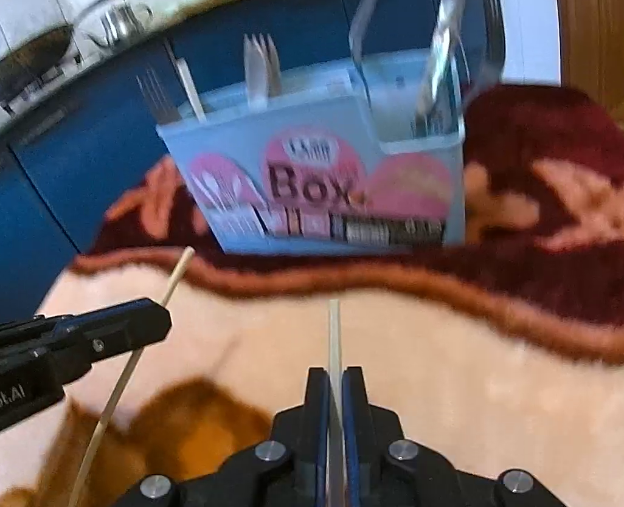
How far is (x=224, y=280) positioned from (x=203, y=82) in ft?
2.106

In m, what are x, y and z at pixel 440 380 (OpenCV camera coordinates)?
(0.059, 0.058, 0.158)

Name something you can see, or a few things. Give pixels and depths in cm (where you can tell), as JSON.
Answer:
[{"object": "blue box", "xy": [323, 178], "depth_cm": 21.3}, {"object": "pale chopstick", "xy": [334, 336]}]

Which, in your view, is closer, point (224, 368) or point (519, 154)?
point (224, 368)

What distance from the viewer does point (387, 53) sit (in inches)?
38.42

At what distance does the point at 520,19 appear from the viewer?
1084mm

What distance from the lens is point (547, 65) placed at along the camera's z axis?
1.124 m

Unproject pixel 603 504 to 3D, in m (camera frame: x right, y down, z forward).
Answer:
(0.116, 0.098, 0.088)

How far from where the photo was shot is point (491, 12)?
14.9 centimetres

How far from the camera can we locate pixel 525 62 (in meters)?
1.202

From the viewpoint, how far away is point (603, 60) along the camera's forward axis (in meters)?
0.852

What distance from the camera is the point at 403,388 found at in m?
0.161

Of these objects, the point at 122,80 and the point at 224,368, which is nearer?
the point at 224,368

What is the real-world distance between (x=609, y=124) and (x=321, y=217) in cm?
32.9

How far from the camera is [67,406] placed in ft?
0.694

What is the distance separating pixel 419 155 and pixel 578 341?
127 millimetres

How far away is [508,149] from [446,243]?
0.134 meters

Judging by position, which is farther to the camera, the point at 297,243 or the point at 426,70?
the point at 297,243
